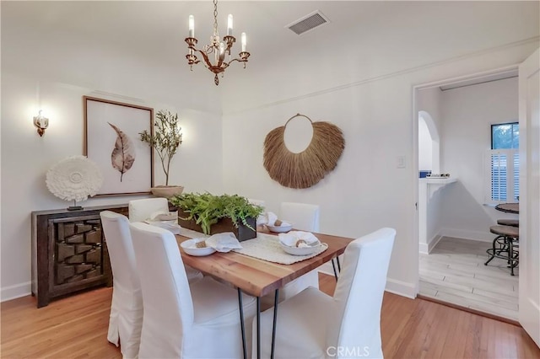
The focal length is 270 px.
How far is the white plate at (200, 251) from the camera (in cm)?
150.8
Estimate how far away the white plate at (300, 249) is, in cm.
147.9
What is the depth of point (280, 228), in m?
2.092
